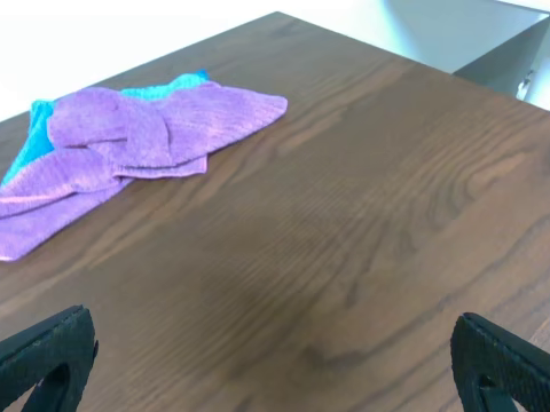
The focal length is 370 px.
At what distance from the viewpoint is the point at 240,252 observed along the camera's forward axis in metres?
0.327

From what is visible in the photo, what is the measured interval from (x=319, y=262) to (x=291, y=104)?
0.244 metres

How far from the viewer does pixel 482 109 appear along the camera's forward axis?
17.15 inches

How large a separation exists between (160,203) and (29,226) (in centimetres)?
12.1

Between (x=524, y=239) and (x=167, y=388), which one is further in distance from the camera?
(x=524, y=239)

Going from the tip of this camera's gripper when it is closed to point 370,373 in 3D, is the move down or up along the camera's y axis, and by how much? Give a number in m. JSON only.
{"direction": "down", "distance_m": 0.078}

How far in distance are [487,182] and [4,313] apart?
1.471 ft

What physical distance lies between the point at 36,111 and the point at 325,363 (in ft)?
1.336

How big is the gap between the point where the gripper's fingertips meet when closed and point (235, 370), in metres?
0.184

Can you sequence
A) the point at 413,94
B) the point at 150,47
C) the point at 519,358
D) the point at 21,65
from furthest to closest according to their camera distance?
the point at 150,47, the point at 21,65, the point at 413,94, the point at 519,358

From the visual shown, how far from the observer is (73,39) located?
536 millimetres

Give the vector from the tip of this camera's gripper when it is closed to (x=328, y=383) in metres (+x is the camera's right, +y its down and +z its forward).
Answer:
(0.037, 0.084, 0.153)

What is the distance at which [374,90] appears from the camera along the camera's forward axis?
1.588ft

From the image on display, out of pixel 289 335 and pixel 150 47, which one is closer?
pixel 289 335

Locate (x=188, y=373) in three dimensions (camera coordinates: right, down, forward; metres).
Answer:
(-0.061, 0.118, 0.260)

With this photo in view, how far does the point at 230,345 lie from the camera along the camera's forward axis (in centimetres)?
27.1

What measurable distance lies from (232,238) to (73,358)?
253 millimetres

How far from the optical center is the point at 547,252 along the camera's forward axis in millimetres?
301

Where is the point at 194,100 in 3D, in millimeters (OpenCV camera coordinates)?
(-92, -120, 419)

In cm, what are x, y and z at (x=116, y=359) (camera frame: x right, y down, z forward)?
(-11.7, 11.3, 27.0)

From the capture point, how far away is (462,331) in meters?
0.092

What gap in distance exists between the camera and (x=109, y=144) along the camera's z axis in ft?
1.249

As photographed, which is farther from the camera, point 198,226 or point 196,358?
point 198,226

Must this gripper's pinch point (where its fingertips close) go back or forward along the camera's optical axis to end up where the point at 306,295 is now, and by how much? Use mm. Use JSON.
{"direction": "forward", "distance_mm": 198}

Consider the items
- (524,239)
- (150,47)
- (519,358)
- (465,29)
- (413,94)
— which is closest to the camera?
(519,358)

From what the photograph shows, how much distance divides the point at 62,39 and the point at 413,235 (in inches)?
21.40

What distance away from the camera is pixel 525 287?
0.282 meters
